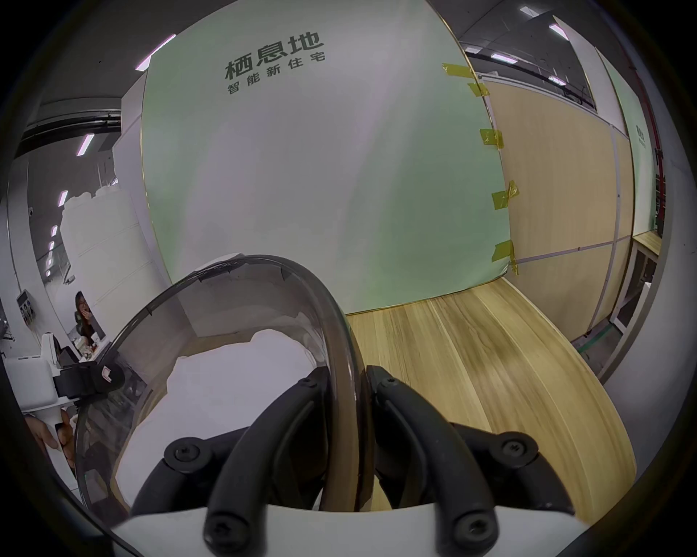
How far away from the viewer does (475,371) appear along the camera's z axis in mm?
333

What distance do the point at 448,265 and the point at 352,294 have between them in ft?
0.938

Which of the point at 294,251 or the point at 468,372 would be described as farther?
the point at 294,251

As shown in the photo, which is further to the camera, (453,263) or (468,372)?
(453,263)

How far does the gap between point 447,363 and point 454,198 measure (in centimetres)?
41.1

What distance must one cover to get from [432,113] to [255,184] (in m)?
0.505

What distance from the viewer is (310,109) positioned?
0.403 m

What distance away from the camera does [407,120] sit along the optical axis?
409mm

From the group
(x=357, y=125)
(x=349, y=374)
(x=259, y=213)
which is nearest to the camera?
(x=349, y=374)

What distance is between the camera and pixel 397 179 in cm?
46.7

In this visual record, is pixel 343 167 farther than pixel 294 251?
No

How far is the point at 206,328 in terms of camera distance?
244mm

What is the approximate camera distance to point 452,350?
0.399m

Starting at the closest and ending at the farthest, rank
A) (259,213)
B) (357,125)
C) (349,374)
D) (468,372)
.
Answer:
1. (349,374)
2. (468,372)
3. (357,125)
4. (259,213)

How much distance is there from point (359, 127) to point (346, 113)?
0.052m

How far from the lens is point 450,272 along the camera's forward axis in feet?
1.802

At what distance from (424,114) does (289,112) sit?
349 millimetres

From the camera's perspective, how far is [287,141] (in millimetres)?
433

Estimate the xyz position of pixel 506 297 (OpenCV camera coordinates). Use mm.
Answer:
(458, 53, 485)

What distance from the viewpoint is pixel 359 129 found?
0.423 m

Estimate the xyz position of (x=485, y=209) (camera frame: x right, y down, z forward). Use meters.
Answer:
(0.386, -0.196, 0.481)

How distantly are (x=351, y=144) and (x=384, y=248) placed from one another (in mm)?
279

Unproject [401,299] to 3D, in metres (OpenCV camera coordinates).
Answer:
(0.153, 0.060, 0.582)
